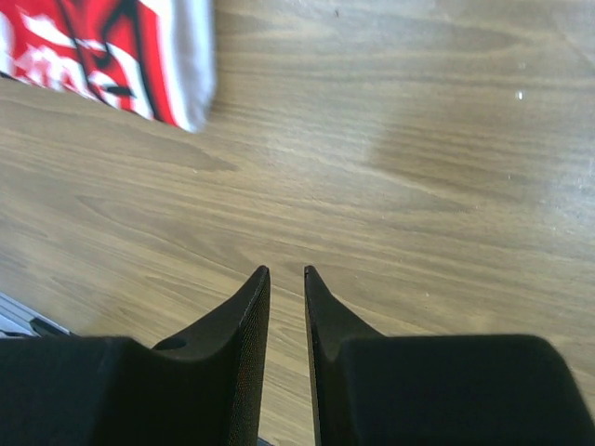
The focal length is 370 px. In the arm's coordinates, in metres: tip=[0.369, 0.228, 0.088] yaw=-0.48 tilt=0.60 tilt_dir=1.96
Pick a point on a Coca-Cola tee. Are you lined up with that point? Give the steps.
Coca-Cola tee: pixel (112, 56)
Spot straight below the gripper: (347, 206)
Offset right in the image ≈ -0.141 m
Offset up in the image ≈ 0.076 m
Image right, in the arm's axes = (cos(yaw), sin(yaw)) = (cos(-0.48), sin(-0.48)) = (0.887, -0.462)
Image up, in the arm's axes = (-sin(yaw), cos(yaw)) = (0.462, 0.887)
Move = offset right × image right + offset up × image up = -0.141 × (0.887, -0.462) + 0.076 × (0.462, 0.887) = (-0.090, 0.133) m
New position = tip + move = (0.369, 0.228) + (-0.090, 0.133) = (0.279, 0.361) m
Distance to move = √((-0.090)² + 0.133²) = 0.161 m
Lined up (within 0.02 m)? 0.161 ≥ 0.02, so no
